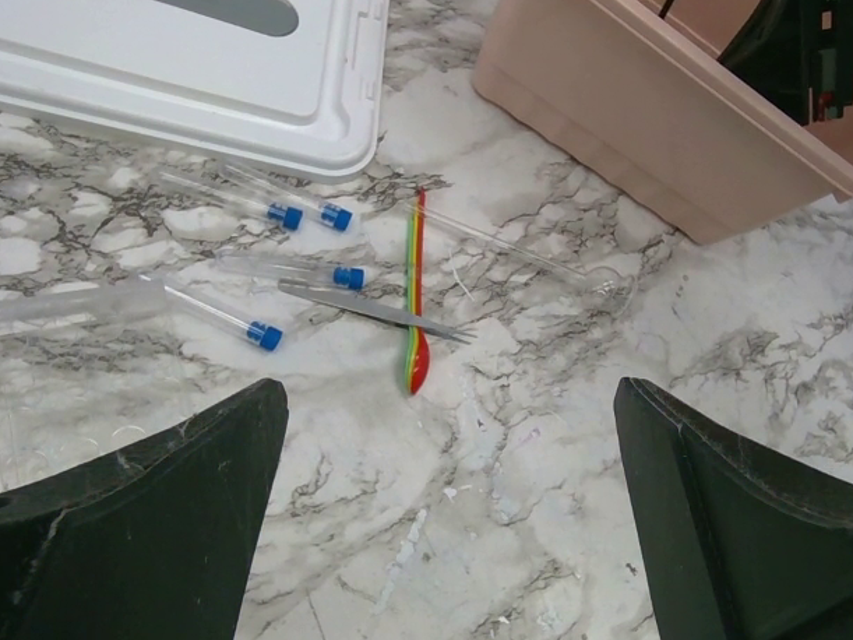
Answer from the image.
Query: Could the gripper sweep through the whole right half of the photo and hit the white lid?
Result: no
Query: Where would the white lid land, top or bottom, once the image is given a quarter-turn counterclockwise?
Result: bottom
